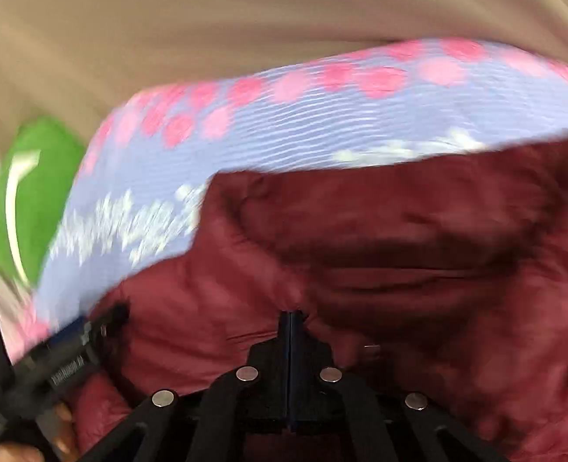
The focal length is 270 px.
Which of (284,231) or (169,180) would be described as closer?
(284,231)

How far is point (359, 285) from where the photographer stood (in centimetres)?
12.1

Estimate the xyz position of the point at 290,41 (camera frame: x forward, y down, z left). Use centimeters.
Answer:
(19.0, -16.3, -0.4)

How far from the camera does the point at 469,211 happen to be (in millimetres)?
103

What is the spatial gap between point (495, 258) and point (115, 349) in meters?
0.233

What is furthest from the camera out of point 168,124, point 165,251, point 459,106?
point 168,124

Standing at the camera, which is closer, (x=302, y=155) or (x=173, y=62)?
(x=302, y=155)

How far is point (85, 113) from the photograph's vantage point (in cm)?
32.0

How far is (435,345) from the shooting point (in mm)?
99

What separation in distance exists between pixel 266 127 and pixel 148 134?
151 mm

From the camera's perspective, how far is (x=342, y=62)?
0.197 meters

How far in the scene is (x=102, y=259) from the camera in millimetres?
254

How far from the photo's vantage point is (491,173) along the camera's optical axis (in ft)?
0.345

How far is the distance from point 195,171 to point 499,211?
225 millimetres

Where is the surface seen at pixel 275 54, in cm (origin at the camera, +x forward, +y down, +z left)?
(20.8, -16.1, 1.0)

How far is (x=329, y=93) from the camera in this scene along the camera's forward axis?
0.192 m

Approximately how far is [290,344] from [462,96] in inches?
7.17

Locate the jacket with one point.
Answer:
[448,266]
